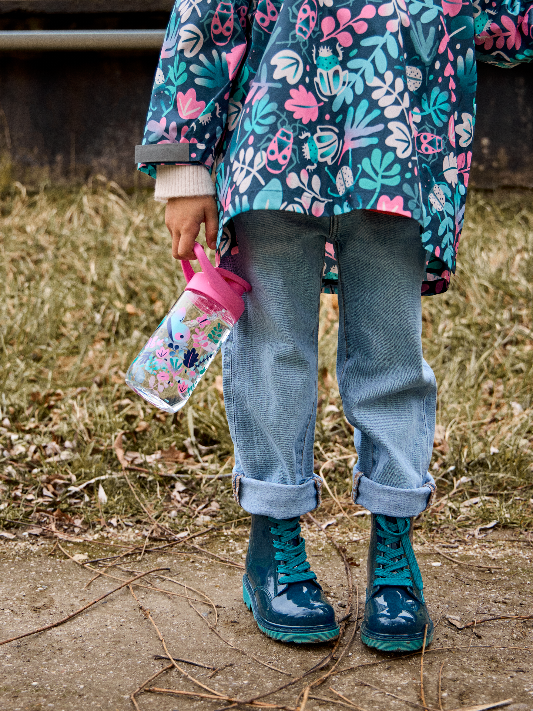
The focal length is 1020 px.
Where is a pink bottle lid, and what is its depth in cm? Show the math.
Position in the image: (216, 284)
Endpoints: (182, 259), (244, 306)
Size in pixels = √((244 - 182)² + (306 - 259)²) = 78 px
Actual size ≈ 9.1 cm
Depth = focal length × actual size / size in pixels = 1020 × 9.1 / 78 = 119.0 cm
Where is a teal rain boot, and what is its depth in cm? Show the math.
Position in the image: (394, 588)
Endpoints: (389, 516), (398, 651)
Size in pixels = √((398 - 389)² + (651 - 516)²) = 135 px
Actual size ≈ 16.2 cm
Depth = focal length × actual size / size in pixels = 1020 × 16.2 / 135 = 122.4 cm
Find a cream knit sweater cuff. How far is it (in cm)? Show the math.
Position in the image: (183, 182)
Endpoints: (156, 184), (212, 180)
Size in pixels = √((212 - 156)² + (184 - 180)²) = 56 px
Actual size ≈ 6.5 cm
Depth = focal length × actual size / size in pixels = 1020 × 6.5 / 56 = 118.4 cm
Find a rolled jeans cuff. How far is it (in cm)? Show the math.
Position in the image: (277, 496)
Endpoints: (233, 494), (321, 499)
Size in pixels = √((321 - 233)² + (499 - 494)²) = 88 px
Actual size ≈ 10.7 cm
Depth = focal length × actual size / size in pixels = 1020 × 10.7 / 88 = 124.0 cm
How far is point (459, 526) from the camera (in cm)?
155.1
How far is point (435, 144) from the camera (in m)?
1.169
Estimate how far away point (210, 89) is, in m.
1.162
